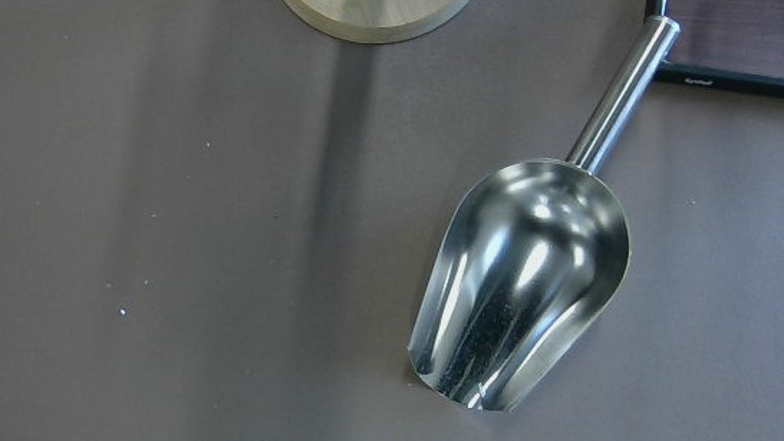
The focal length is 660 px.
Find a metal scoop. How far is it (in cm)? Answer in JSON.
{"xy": [533, 256], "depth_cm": 38.1}
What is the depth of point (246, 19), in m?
0.439
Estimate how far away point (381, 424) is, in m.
0.399
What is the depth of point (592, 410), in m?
0.393
